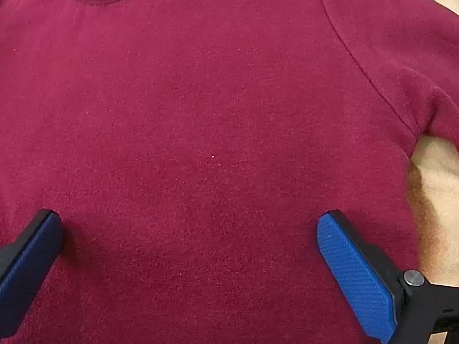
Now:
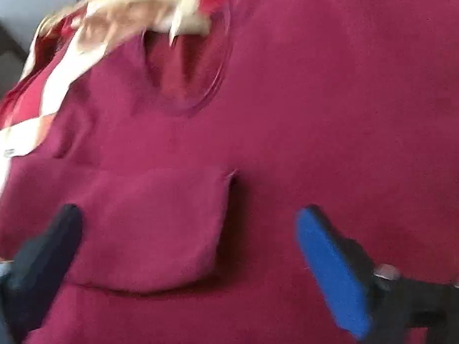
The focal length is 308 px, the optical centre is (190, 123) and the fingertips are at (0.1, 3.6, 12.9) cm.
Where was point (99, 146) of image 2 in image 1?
out of view
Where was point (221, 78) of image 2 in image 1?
out of view
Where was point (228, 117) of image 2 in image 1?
[146, 7]
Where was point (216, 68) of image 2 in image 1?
out of view
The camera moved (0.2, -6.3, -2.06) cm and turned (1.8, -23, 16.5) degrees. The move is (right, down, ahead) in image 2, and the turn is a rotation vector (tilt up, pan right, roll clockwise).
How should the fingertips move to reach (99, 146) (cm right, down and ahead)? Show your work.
Match in image 1: out of view, so can't triangulate
Estimated depth ~ 29.4 cm
Right of the camera ~ -9.0 cm
Down from the camera ~ 2.3 cm
From the fingertips = (right, down, depth) - fingertips = (-9.0, 2.3, 29.4) - (0.1, 3.6, 12.9) = (-9.1, -1.3, 16.5) cm
Between the fingers? no
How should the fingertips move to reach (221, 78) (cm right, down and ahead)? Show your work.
Match in image 1: out of view, so can't triangulate
Estimated depth ~ 22.7 cm
Right of the camera = (x - centre x) * depth / focal length = (221 - 190) * 22.7 / 308 = 2.3 cm
Down from the camera = (y - centre y) * depth / focal length = (78 - 123) * 22.7 / 308 = -3.3 cm
From the fingertips = (right, down, depth) - fingertips = (2.3, -3.3, 22.7) - (0.1, 3.6, 12.9) = (2.2, -6.9, 9.8) cm
Between the fingers? no
